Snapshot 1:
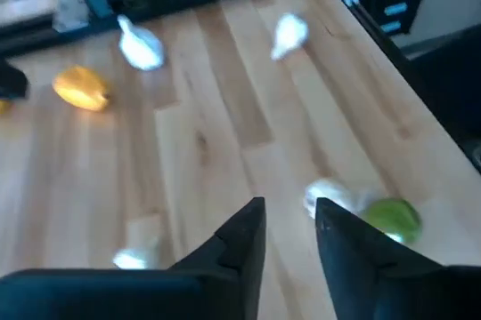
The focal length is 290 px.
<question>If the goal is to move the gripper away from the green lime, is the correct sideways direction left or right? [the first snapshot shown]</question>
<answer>Left</answer>
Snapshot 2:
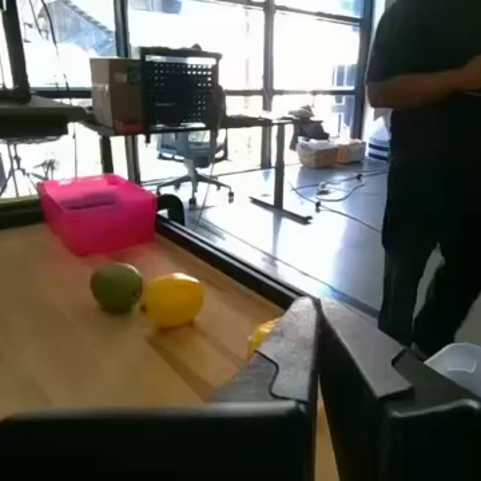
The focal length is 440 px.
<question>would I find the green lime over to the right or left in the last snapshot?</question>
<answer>Left</answer>
